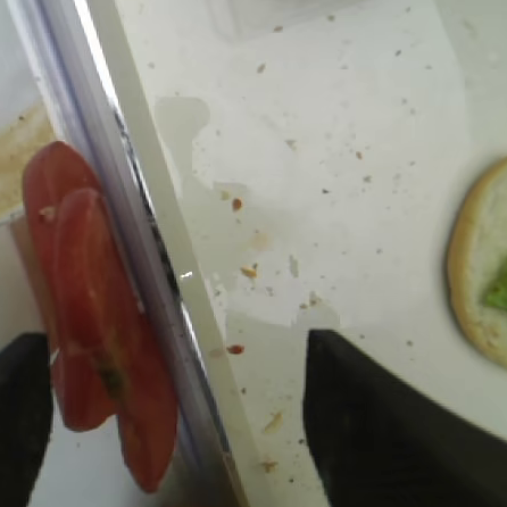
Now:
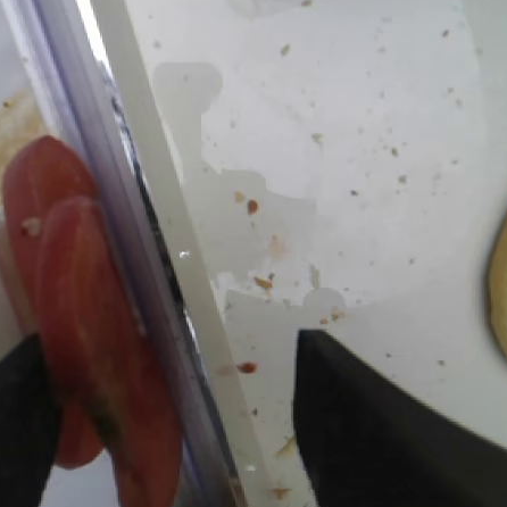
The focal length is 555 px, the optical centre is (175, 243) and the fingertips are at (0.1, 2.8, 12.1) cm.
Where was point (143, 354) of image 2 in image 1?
[142, 329]
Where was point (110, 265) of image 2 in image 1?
[113, 249]
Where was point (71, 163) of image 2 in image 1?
[79, 165]
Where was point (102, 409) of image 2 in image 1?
[109, 363]
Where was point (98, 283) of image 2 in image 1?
[104, 259]
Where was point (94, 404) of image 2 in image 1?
[102, 357]
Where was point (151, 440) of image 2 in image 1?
[150, 400]
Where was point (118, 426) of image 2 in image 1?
[122, 381]
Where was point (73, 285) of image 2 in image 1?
[85, 255]
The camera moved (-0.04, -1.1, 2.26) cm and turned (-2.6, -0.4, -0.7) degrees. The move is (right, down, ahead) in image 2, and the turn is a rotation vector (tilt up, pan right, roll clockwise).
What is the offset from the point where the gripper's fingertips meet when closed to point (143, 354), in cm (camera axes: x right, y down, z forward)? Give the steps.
In image 1: (142, 329)
Lens distortion: small
Corrected for the turn = (142, 329) rotated by (2.6, 0.4, 0.7) degrees = (145, 303)
Parallax in y = 303 - 354 = -51 px
Pixels from centre = 303 - 243 = 60 px
Depth = (focal length * move down - pixels from centre * move ahead) / parallax = (555 * (-1.1) - 60 * 2.26) / (-51) = (-610.5 - 135.6) / (-51) = -746.1 / (-51) = 14.6 cm
Right of the camera = (x - centre x) * depth / focal length = (143 - 175) * 14.6 / 555 = -0.8 cm
Down from the camera = (y - centre y) * depth / focal length = (354 - 243) * 14.6 / 555 = 2.9 cm
Offset = (right, down, depth) - fingertips = (-0.8, 2.9, 14.6) - (0.1, 2.8, 12.1) = (-0.9, 0.1, 2.5) cm
Between the fingers? no
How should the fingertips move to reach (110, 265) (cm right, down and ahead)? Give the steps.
In image 1: (113, 249)
Lens distortion: small
Corrected for the turn = (113, 249) rotated by (2.6, 0.4, 0.7) degrees = (117, 223)
Parallax in y = 223 - 265 = -42 px
Pixels from centre = 223 - 243 = -20 px
Depth = (focal length * move down - pixels from centre * move ahead) / parallax = (555 * (-1.1) - (-20) * 2.26) / (-42) = (-610.5 - (-45.2)) / (-42) = -565.3 / (-42) = 13.5 cm
Right of the camera = (x - centre x) * depth / focal length = (110 - 175) * 13.5 / 555 = -1.6 cm
Down from the camera = (y - centre y) * depth / focal length = (265 - 243) * 13.5 / 555 = 0.5 cm
Offset = (right, down, depth) - fingertips = (-1.6, 0.5, 13.5) - (0.1, 2.8, 12.1) = (-1.7, -2.3, 1.4) cm
Between the fingers? no
